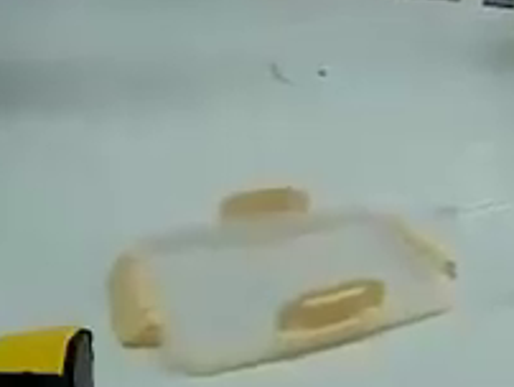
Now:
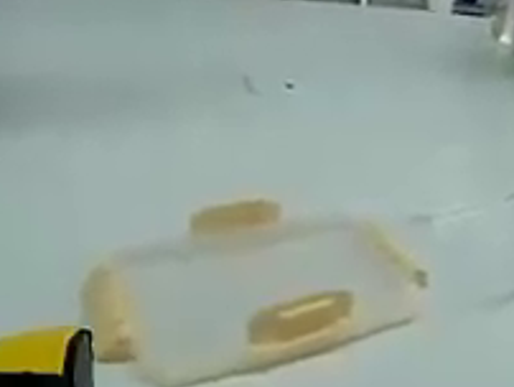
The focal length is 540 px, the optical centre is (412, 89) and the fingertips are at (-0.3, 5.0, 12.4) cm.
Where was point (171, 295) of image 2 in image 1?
[198, 283]
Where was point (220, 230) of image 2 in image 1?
[248, 216]
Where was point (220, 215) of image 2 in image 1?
[249, 201]
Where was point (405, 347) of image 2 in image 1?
[432, 340]
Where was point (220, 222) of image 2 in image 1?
[248, 209]
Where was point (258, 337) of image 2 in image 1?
[286, 325]
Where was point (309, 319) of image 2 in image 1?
[338, 308]
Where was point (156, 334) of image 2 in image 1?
[183, 321]
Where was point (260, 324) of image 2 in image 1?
[289, 312]
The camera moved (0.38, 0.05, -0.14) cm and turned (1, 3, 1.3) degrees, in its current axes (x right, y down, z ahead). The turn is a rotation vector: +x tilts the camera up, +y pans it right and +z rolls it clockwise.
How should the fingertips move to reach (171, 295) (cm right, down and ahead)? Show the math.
Same point in image 1: (198, 283)
Lens distortion: too large to triangulate
Depth ≈ 27.1 cm
Right of the camera ≈ -13.8 cm
Down from the camera ≈ 11.8 cm
From the fingertips = (right, down, depth) − fingertips = (-13.8, 11.8, 27.1) − (-0.3, 5.0, 12.4) = (-13.5, 6.8, 14.7) cm
If I closed now, would that point be between the fingertips? no
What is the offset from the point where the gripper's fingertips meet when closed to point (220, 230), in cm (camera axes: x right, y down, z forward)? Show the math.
Same point in image 1: (248, 216)
Lens distortion: too large to triangulate
Depth ≈ 31.3 cm
Right of the camera ≈ -12.0 cm
Down from the camera ≈ 8.7 cm
From the fingertips = (right, down, depth) − fingertips = (-12.0, 8.7, 31.3) − (-0.3, 5.0, 12.4) = (-11.7, 3.7, 18.9) cm
If I closed now, would that point be between the fingertips? no
